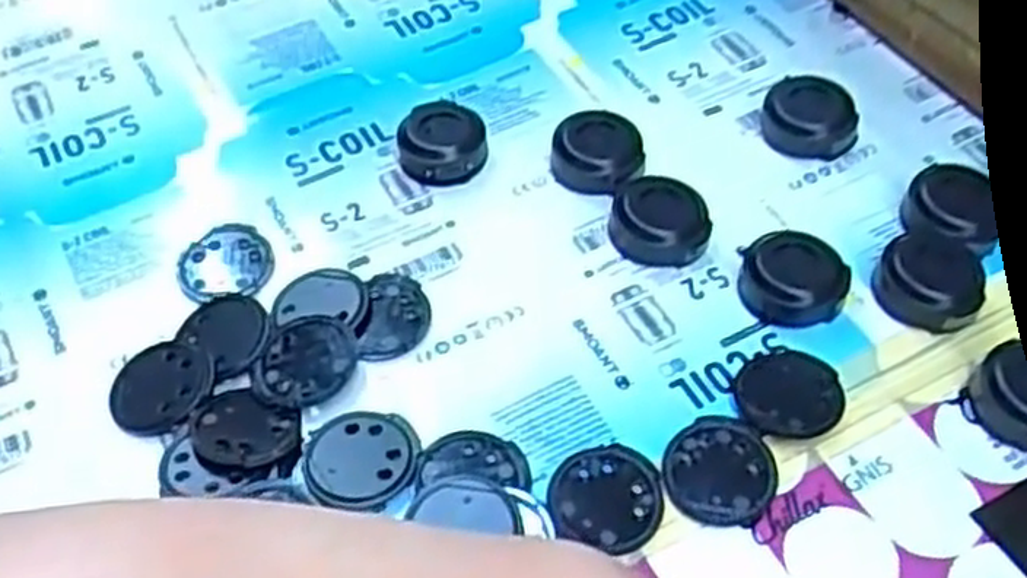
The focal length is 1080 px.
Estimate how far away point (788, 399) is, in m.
0.298
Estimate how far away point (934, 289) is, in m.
0.311
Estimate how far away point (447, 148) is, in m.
0.354
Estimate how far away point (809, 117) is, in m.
0.356
